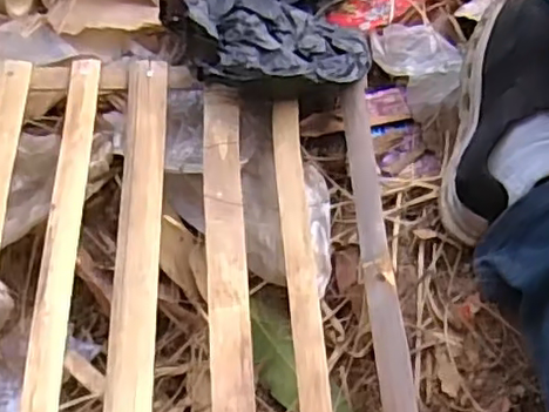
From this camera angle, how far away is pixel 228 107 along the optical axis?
74.5 centimetres

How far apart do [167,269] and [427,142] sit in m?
0.31

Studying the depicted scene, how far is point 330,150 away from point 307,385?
0.30 meters

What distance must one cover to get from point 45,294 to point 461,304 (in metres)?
0.36

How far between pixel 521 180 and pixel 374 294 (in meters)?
0.17

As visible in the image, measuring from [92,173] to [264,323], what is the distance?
0.726 ft

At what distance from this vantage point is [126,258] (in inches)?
25.10

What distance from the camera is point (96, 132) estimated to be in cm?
75.5

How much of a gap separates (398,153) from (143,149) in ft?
0.85

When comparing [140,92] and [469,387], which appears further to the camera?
[140,92]

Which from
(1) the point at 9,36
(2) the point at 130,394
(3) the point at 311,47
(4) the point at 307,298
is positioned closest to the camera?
(2) the point at 130,394

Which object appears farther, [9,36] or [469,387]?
[9,36]

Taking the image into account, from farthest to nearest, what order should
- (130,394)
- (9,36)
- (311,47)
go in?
(9,36) > (311,47) > (130,394)

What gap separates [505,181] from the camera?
2.109 feet

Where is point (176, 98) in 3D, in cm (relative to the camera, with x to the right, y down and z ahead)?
(-10.7, -11.9, 83.1)

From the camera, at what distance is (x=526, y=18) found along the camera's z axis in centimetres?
71.1

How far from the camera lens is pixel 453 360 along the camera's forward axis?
62.9 centimetres

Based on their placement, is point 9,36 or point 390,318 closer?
point 390,318

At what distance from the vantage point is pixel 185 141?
0.75 m

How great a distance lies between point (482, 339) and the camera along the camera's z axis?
2.115 ft

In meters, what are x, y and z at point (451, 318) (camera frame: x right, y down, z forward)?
(0.160, 0.103, 0.651)

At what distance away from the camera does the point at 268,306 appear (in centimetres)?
66.7

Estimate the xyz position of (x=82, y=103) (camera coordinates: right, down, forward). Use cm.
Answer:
(-18.6, -10.0, 75.0)
